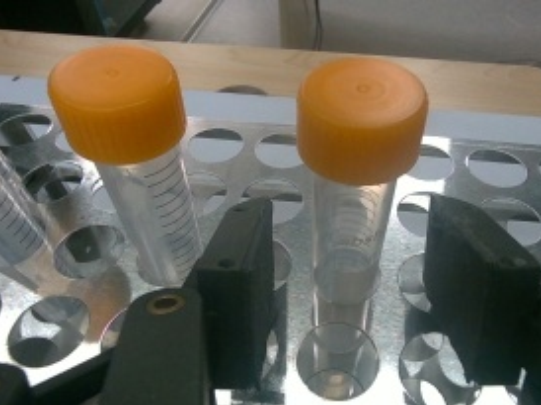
Q: If the orange-capped tube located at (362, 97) and the orange cap located at (115, 83) were packed in a box in reverse order from how the photo shows them, which side would the orange-capped tube be on, right or left?
A: left
Q: Suppose the robot picks up the orange-capped tube, then the orange cap located at (115, 83). Which way does its hand move between the picks, right or left?
A: left
Q: Turning the photo upside down by flipping it top to bottom, on which side would the perforated metal rack located at (368, 400) appear, left or right?
A: right
Q: The perforated metal rack located at (368, 400) should sit in the middle of the final image. Trimming is not allowed, only adding canvas: which side, left or right?
A: right
